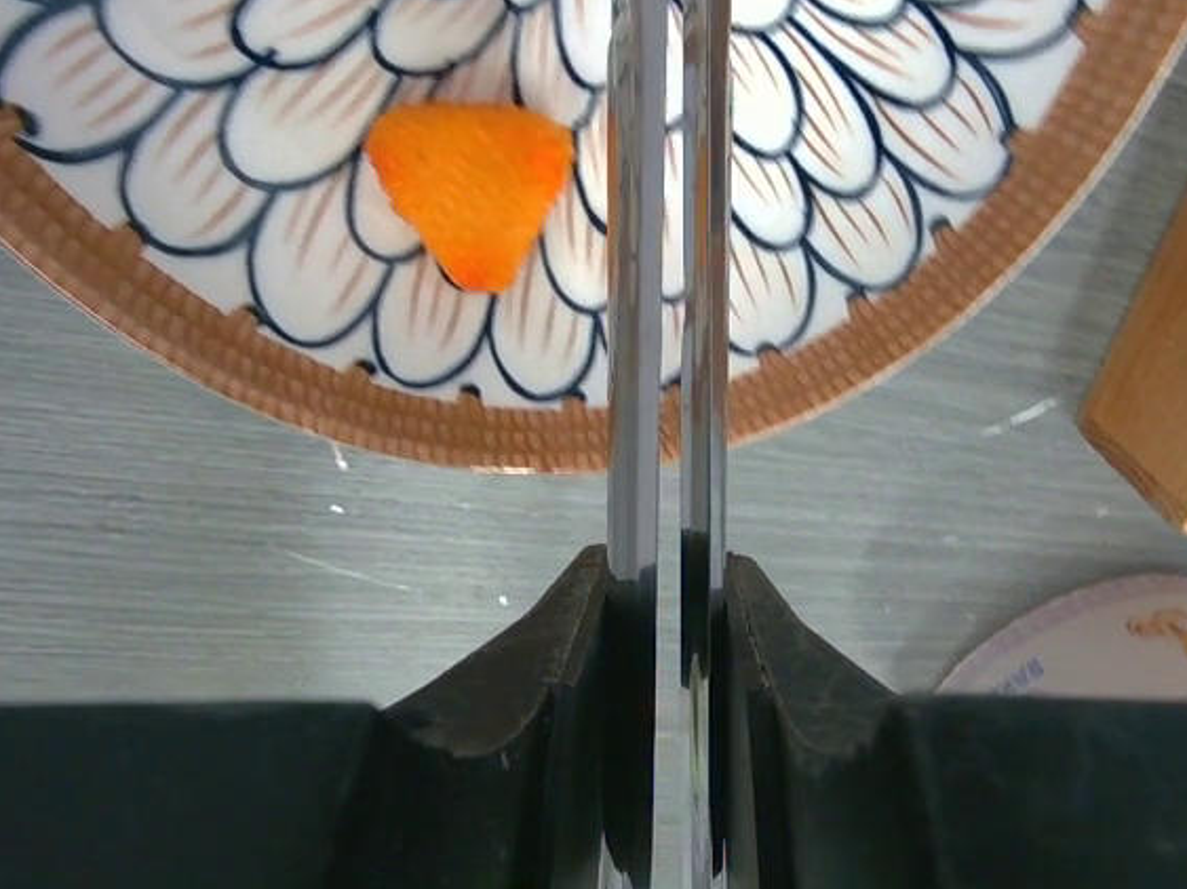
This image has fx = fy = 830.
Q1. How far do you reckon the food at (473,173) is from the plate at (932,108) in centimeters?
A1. 8.9cm

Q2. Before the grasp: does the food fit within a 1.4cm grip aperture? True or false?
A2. false

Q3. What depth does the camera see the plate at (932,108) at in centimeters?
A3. 16.0cm

